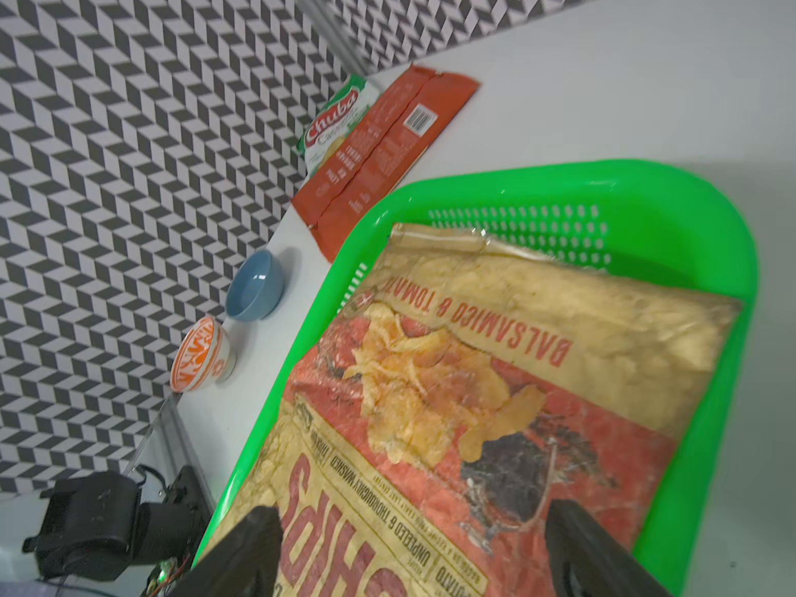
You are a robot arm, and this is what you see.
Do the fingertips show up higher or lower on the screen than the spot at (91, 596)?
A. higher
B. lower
A. higher
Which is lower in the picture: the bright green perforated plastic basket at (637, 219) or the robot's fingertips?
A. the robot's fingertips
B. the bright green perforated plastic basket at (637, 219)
A. the robot's fingertips
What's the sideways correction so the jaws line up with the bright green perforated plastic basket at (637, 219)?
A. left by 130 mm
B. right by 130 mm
B. right by 130 mm
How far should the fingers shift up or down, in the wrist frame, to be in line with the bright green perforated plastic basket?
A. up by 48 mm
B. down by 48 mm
A. up by 48 mm
